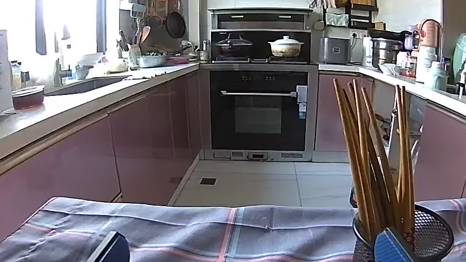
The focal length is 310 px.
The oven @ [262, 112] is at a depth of 237.3 centimeters.
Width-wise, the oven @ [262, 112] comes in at 82.2 centimeters.
